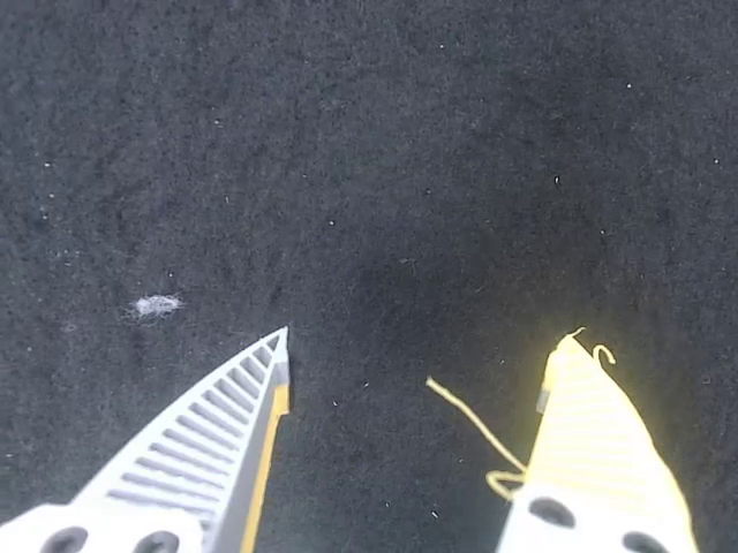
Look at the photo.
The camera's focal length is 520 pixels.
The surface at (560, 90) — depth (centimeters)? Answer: 19.0 centimeters
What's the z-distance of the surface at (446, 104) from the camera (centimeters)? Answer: 18.4 centimeters
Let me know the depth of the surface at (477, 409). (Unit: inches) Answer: 7.4 inches
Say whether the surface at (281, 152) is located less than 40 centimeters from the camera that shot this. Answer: yes
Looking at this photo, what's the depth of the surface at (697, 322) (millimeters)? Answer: 196 millimeters
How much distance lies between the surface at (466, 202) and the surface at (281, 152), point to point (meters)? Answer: 0.066 meters
